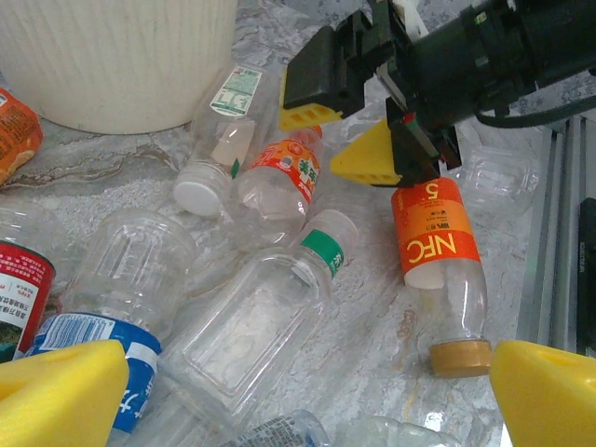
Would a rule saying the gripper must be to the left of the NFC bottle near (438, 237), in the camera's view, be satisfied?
yes

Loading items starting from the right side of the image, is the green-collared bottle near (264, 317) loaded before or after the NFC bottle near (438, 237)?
after

